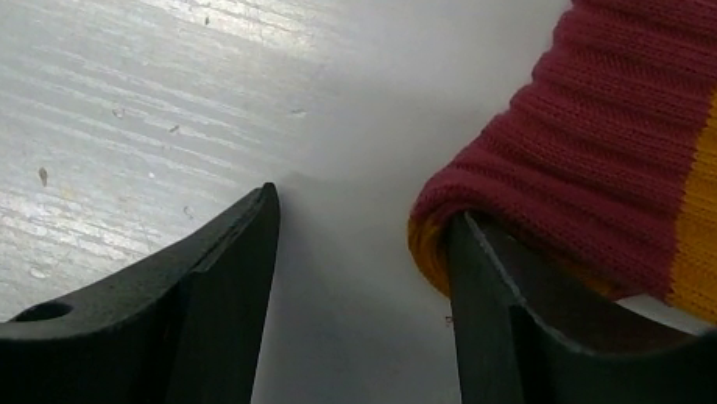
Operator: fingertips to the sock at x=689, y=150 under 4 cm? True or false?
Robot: false
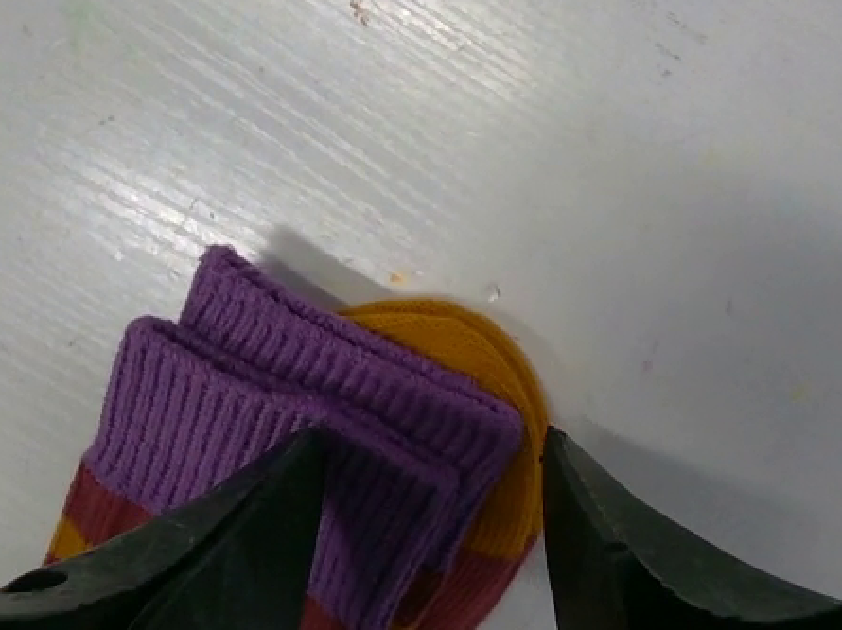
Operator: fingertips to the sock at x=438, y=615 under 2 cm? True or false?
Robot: false
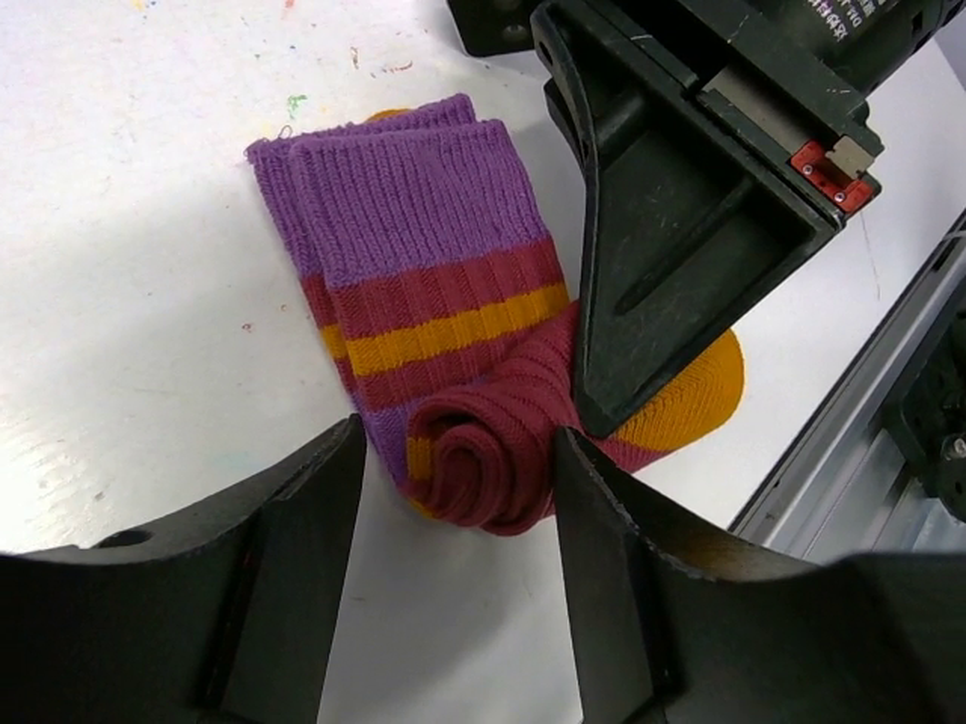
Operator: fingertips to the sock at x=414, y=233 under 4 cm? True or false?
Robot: false
